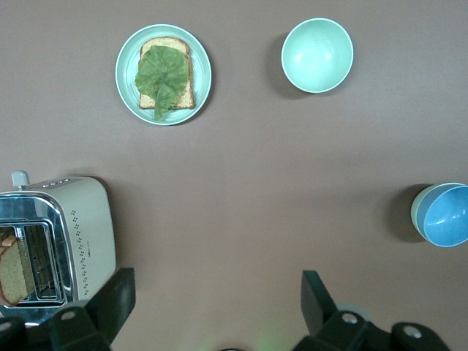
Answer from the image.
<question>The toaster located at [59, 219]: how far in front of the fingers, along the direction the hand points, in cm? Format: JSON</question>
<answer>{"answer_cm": 31}</answer>
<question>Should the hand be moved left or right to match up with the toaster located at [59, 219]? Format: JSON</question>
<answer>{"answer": "left"}</answer>
